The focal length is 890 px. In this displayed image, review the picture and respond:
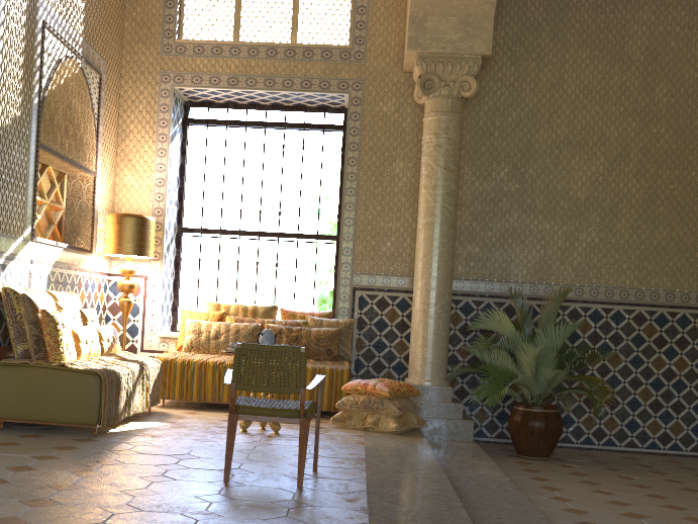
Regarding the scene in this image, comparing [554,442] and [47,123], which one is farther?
[554,442]

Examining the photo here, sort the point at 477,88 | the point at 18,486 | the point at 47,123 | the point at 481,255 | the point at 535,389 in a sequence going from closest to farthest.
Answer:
1. the point at 18,486
2. the point at 47,123
3. the point at 535,389
4. the point at 477,88
5. the point at 481,255

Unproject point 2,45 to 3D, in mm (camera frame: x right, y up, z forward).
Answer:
(-3768, 2355, 9686)

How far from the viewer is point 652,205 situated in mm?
14190

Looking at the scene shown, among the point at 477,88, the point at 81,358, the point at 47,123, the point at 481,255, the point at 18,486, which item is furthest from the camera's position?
the point at 481,255

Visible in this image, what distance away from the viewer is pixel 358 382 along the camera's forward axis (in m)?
11.9

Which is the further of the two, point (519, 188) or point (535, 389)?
point (519, 188)

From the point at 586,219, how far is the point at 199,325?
618 cm

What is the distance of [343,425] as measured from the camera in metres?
11.7

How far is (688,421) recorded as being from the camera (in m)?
14.0

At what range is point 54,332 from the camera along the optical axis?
9693 millimetres

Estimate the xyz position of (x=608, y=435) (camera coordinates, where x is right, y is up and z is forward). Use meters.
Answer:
(4.01, -2.69, 13.99)

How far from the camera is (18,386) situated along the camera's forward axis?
9.50 meters

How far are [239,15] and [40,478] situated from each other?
9.52 m

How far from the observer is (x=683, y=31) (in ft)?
47.1

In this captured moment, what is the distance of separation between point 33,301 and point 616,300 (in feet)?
28.8

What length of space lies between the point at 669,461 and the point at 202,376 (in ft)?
22.8

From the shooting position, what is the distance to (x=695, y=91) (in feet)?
46.8

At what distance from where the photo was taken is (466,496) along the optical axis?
865 cm

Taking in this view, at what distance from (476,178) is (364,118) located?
78.3 inches

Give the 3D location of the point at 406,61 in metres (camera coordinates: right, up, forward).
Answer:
(0.85, 2.99, 13.76)

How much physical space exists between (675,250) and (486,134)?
11.1ft

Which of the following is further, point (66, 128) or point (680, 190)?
point (680, 190)
